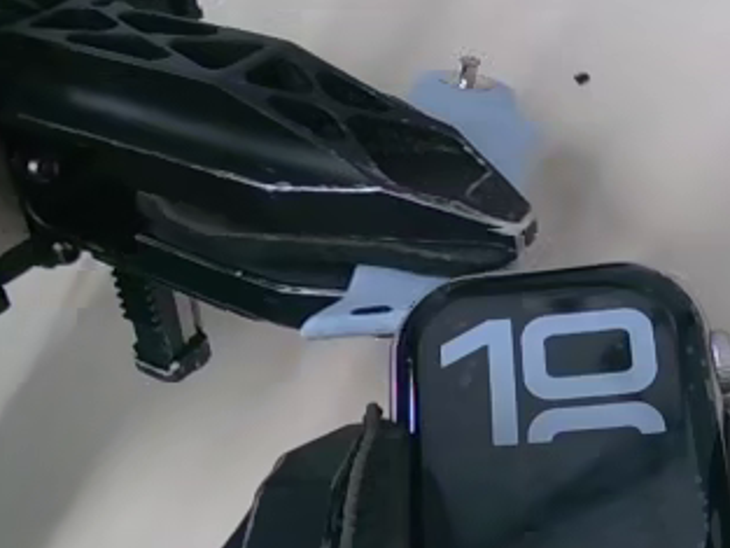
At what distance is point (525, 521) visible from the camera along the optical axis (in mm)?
87

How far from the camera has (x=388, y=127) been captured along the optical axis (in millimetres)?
112

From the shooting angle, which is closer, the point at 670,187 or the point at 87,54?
the point at 87,54

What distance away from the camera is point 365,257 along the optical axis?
0.366 feet

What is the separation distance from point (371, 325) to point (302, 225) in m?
0.01

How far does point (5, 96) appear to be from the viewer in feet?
0.41

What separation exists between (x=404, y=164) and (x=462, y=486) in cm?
3.9

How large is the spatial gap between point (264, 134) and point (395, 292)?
0.02 meters

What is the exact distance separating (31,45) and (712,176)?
0.11m

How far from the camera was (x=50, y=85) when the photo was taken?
0.12 metres

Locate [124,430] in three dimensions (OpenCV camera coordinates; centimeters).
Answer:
(-6.5, 4.3, 25.5)

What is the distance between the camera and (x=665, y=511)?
8.4 centimetres

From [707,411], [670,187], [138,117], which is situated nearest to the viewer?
[707,411]

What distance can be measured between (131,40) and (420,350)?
0.186 ft

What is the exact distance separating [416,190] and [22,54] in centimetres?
5.5

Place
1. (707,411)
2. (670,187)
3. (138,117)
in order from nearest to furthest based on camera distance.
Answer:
(707,411), (138,117), (670,187)

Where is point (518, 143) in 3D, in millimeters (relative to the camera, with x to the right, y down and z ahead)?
(22, -18, 131)

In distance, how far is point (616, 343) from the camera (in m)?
0.09

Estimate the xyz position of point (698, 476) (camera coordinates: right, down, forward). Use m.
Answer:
(0.032, 0.019, 0.084)

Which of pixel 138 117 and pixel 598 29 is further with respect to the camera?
pixel 598 29

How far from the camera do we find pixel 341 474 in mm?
82

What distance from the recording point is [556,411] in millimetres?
91
